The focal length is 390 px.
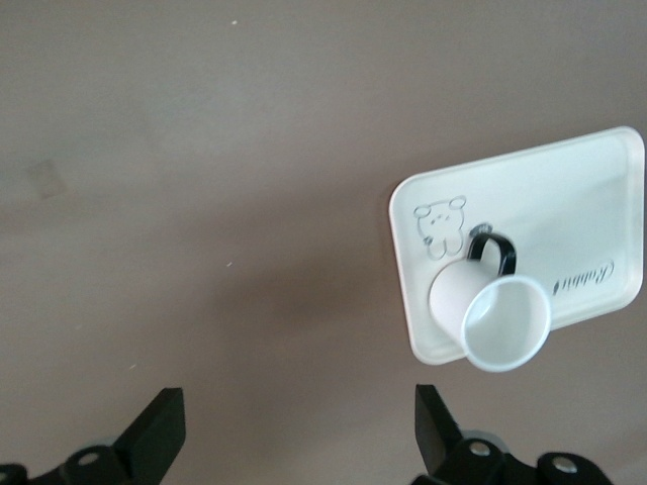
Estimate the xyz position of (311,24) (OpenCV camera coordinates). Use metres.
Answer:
(-0.014, -0.203, 0.355)

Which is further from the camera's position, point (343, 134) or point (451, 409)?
point (451, 409)

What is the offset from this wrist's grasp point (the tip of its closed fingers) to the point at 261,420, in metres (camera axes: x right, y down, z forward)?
(-0.063, 0.132, 0.271)

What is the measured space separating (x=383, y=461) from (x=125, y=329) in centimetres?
33.8

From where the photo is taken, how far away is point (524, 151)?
0.421 metres

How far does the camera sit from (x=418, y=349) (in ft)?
1.470

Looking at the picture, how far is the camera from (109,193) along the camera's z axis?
1.164 feet

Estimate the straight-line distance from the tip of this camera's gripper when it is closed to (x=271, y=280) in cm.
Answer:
24.4

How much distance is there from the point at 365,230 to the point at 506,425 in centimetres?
33.0

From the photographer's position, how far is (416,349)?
44.7cm

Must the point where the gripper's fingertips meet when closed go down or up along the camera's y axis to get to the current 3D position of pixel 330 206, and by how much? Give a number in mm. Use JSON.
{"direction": "up", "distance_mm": 103}

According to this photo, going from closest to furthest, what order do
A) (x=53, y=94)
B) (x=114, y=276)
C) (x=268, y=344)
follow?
(x=53, y=94) → (x=114, y=276) → (x=268, y=344)

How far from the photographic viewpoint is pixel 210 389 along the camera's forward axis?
0.416 m

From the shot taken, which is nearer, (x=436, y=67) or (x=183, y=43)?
(x=183, y=43)

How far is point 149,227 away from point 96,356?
0.464ft

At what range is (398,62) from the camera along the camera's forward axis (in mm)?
377

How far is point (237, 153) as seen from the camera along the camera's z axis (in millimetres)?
368

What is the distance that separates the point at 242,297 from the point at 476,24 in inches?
14.12

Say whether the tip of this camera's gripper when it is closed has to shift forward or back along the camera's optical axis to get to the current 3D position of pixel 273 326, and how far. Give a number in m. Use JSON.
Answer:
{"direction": "forward", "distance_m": 0.249}

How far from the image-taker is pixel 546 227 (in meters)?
0.449

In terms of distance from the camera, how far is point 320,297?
1.366 feet

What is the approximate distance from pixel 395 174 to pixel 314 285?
5.59 inches

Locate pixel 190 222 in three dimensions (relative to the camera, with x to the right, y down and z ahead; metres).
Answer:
(-0.130, -0.023, 0.374)

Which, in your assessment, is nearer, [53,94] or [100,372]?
[53,94]

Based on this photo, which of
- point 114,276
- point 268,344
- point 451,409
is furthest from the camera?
point 451,409

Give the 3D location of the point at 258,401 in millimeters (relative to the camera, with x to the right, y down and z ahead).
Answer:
(-75, 170, 429)

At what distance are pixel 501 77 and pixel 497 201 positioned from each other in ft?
0.421
